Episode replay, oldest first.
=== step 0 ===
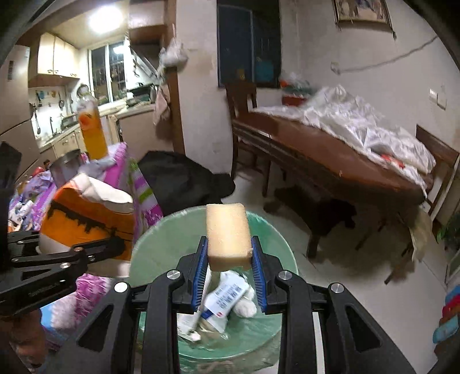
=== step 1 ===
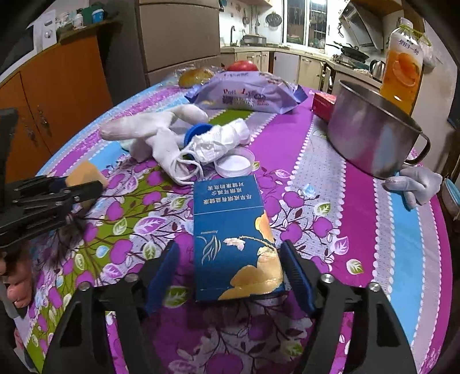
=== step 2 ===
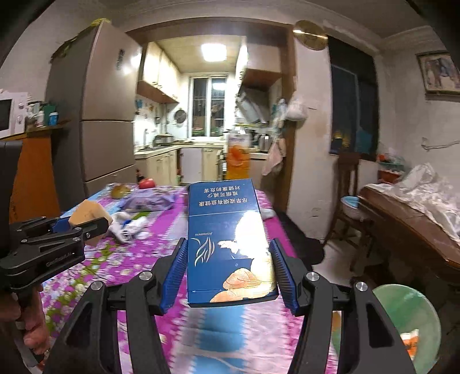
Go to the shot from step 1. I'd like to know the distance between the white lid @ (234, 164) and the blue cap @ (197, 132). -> The distance separating the white lid @ (234, 164) and the blue cap @ (197, 132) is roughly 5.0 centimetres.
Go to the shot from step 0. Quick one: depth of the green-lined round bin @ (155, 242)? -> Along the camera's viewing axis, the green-lined round bin @ (155, 242) is 27.8 centimetres out.
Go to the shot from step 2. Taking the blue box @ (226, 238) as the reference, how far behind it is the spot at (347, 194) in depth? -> The range offset of the spot at (347, 194) beyond the blue box @ (226, 238) is 131.0 centimetres.
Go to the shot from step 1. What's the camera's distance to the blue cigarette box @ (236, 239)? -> Measured from the camera, the blue cigarette box @ (236, 239) is 11.7 centimetres away.
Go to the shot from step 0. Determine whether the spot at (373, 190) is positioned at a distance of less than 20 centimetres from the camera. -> no
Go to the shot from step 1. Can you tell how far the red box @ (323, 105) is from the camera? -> From where the picture was taken, the red box @ (323, 105) is about 24.2 centimetres away.
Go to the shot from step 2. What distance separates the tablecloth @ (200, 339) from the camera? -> From the lens, the tablecloth @ (200, 339) is about 17.7 centimetres away.
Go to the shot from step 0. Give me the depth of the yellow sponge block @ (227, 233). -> The z-distance from the camera to the yellow sponge block @ (227, 233) is 12.8 centimetres.
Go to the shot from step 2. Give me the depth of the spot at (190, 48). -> The spot at (190, 48) is at a depth of 187.0 centimetres.
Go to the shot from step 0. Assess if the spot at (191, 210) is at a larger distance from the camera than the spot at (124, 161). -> no
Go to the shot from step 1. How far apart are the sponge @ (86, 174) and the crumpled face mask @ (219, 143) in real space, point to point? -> Between the sponge @ (86, 174) and the crumpled face mask @ (219, 143), the distance is 14.7 centimetres.
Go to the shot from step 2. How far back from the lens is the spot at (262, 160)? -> The range from the camera to the spot at (262, 160) is 167.6 centimetres.
